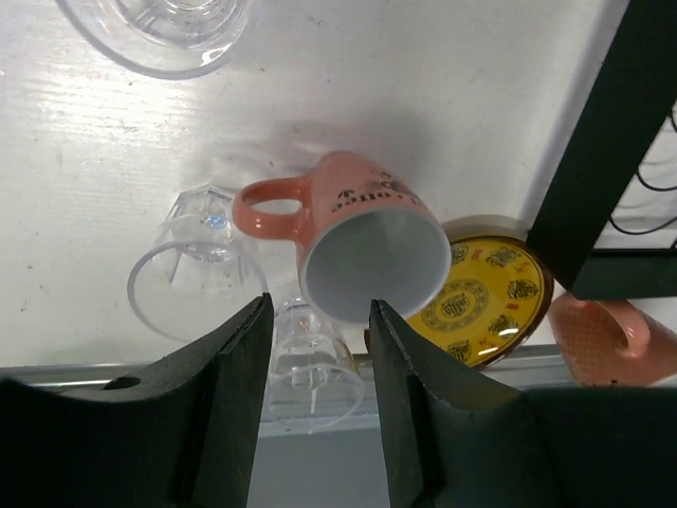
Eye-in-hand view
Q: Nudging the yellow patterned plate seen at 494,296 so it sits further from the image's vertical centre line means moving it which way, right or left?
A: right
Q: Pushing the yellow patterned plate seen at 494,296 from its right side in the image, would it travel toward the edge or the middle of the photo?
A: the middle
